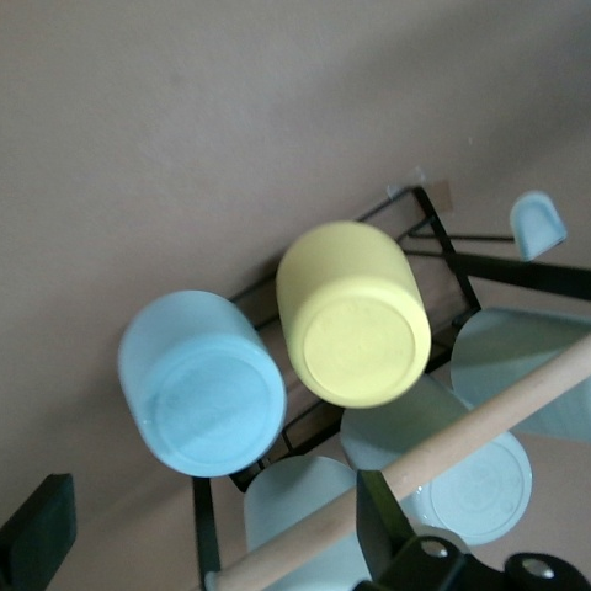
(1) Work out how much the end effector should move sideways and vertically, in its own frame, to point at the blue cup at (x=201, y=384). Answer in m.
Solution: left: 0.008m, up: 0.028m
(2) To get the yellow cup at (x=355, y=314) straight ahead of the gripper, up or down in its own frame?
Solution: up
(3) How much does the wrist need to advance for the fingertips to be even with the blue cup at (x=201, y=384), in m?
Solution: approximately 0.023m
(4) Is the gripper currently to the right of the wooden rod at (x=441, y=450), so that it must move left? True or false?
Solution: false
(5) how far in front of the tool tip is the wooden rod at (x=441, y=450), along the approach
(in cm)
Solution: approximately 2.1cm
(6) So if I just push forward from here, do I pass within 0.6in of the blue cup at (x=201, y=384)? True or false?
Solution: false
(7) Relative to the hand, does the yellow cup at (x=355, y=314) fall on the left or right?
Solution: right
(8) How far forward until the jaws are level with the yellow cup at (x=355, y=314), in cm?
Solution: approximately 3.1cm
